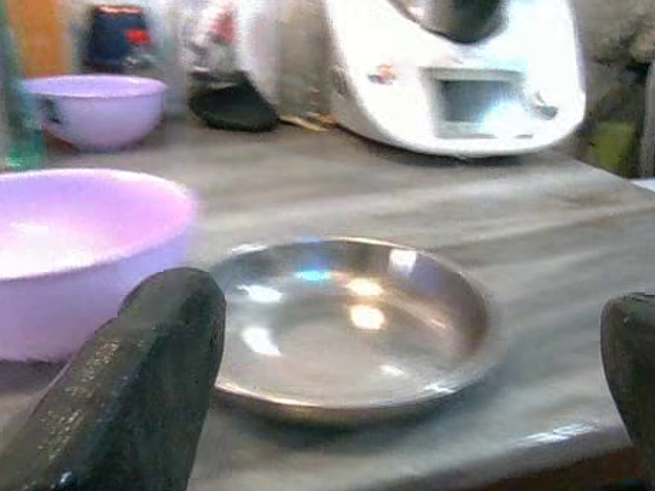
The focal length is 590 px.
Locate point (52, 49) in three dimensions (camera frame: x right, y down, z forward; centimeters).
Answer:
(-29.9, -21.4, 67.0)

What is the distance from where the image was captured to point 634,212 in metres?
0.501

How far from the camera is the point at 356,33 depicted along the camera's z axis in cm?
62.2

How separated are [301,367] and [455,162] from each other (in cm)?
41.6

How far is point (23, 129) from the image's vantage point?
521mm

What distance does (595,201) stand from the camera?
1.736 feet

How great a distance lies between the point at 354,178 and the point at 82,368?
50.7cm

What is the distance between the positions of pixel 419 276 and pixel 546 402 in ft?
0.317

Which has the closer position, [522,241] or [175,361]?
[175,361]

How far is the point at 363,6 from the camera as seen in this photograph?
636mm

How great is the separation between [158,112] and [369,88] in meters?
0.227

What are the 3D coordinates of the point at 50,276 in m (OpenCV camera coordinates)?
(-0.103, 0.012, 0.226)

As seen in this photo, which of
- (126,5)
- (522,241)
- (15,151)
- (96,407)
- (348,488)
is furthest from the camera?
(126,5)

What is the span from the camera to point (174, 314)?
3.18 inches

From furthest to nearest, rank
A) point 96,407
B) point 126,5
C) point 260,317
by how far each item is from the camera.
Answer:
point 126,5 > point 260,317 > point 96,407

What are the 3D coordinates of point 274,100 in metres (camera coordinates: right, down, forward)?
(-0.067, -0.186, 0.769)

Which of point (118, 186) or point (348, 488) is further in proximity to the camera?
point (118, 186)

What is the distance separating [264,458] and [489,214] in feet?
1.063

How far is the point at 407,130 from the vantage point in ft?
1.963

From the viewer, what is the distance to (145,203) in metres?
0.326

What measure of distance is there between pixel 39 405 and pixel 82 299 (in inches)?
7.40

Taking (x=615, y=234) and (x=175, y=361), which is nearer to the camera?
(x=175, y=361)

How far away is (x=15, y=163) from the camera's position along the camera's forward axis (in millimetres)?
502
